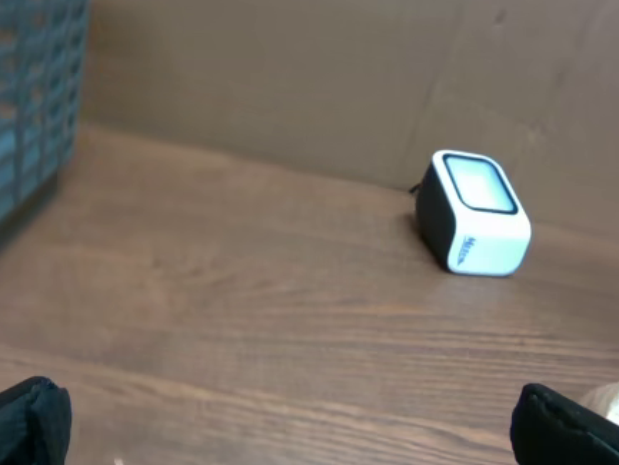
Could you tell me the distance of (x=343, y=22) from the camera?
1.781 ft

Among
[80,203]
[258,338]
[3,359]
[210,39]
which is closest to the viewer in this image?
[3,359]

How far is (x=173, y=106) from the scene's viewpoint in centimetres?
59.4

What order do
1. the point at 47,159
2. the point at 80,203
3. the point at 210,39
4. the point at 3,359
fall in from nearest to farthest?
the point at 3,359 → the point at 47,159 → the point at 80,203 → the point at 210,39

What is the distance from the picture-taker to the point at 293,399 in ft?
0.982

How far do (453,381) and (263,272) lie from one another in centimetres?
17.7

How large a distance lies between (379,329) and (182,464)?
19.1 cm

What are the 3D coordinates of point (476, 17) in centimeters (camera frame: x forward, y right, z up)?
(53.8, 18.9, 24.3)

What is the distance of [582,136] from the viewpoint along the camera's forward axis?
605mm

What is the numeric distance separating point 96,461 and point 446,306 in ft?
1.026

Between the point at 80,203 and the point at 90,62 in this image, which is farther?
the point at 90,62

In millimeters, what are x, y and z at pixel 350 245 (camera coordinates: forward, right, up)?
(487, 42, -14)

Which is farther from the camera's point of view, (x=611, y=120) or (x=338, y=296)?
(x=611, y=120)

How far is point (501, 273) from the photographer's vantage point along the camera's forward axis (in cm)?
49.7

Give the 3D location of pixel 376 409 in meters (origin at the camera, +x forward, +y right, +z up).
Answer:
(0.310, 0.044, -0.118)

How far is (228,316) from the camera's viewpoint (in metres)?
0.351

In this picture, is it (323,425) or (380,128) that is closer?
(323,425)

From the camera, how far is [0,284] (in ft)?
1.048

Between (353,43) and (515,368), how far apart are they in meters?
0.393

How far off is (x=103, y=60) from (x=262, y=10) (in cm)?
20.8

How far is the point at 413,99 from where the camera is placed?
0.585 metres

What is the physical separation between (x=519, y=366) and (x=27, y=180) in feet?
1.356

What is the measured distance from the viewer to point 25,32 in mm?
281
